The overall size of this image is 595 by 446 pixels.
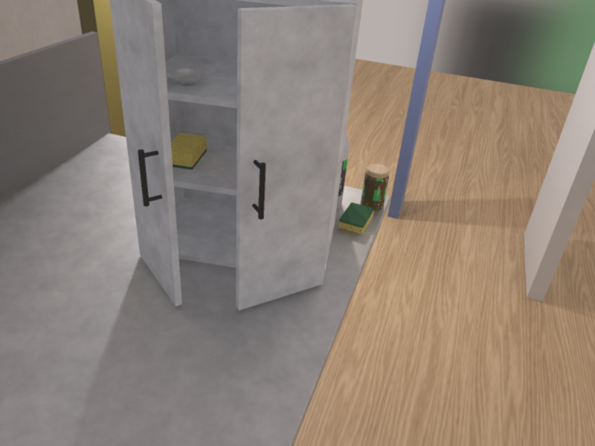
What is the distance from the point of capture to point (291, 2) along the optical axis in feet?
2.94

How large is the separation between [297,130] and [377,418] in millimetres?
1305

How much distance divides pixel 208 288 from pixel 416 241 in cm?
187.3

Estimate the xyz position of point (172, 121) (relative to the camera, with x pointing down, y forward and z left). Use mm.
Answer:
(-246, 1279, 302)

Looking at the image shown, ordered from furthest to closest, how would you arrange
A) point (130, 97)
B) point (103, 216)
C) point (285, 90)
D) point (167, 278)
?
1. point (103, 216)
2. point (167, 278)
3. point (130, 97)
4. point (285, 90)

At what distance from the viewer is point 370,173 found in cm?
142.2

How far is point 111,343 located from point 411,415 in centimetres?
126.2

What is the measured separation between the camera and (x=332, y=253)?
51.16 inches

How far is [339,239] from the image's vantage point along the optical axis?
135.3 centimetres

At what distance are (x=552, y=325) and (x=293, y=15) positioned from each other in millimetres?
2060

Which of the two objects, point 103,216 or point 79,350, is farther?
point 103,216

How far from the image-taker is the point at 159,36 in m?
0.81

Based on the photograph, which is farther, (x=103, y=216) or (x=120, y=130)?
(x=120, y=130)

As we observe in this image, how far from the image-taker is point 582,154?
2.11 m

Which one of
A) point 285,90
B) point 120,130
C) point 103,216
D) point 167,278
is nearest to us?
point 285,90

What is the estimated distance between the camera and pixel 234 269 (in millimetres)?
1222

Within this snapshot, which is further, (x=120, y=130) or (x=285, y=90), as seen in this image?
(x=120, y=130)

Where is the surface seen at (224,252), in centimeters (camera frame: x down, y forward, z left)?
(7.0, 125.1, 17.2)

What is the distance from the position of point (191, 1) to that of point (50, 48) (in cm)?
53.4

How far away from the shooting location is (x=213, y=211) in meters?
1.40

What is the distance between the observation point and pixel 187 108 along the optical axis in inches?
51.50

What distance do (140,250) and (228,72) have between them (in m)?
0.45

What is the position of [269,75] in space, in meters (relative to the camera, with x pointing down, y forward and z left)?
(-0.240, 0.857, 0.045)
